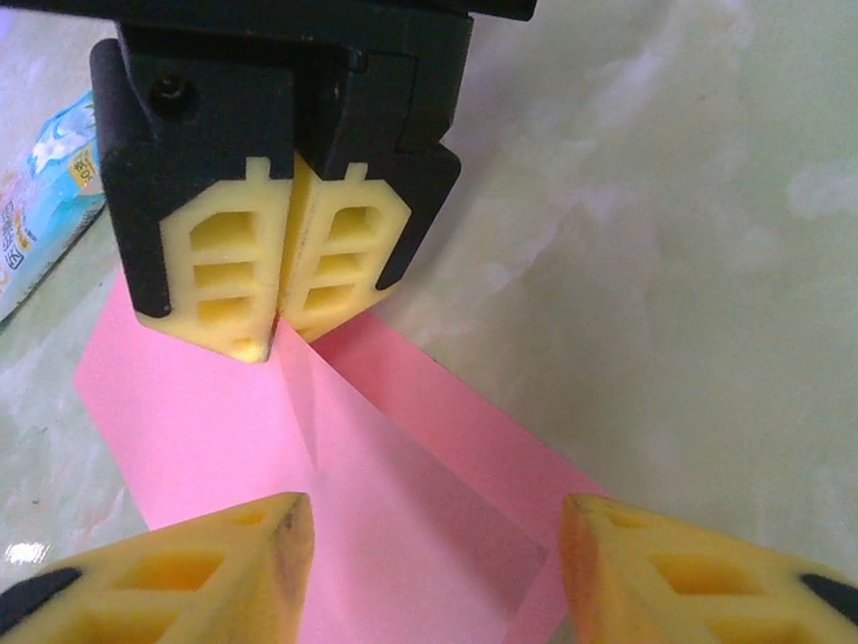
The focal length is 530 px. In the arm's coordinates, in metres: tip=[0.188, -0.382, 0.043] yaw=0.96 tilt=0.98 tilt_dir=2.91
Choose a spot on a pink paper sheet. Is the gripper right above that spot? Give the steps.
Pink paper sheet: pixel (436, 495)
Going straight down, the gripper lands at: (495, 494)
Offset right in the image: about -0.014 m
Offset up in the image: about 0.000 m
Image right, in the arm's axes = (cos(yaw), sin(yaw)) = (cos(0.96), sin(0.96)) = (0.574, 0.819)
Image up, in the arm's axes = (-sin(yaw), cos(yaw)) = (-0.819, 0.574)
Move = offset right * image right + offset up * image up = -0.014 * (0.574, 0.819) + 0.000 * (-0.819, 0.574) = (-0.008, -0.011) m
Goal = tip + move = (0.188, -0.382) + (-0.008, -0.011) = (0.180, -0.393) m
Distance to move = sqrt((-0.008)^2 + (-0.011)^2) = 0.014 m
Lined up (within 0.02 m)? 0.014 < 0.02, so yes
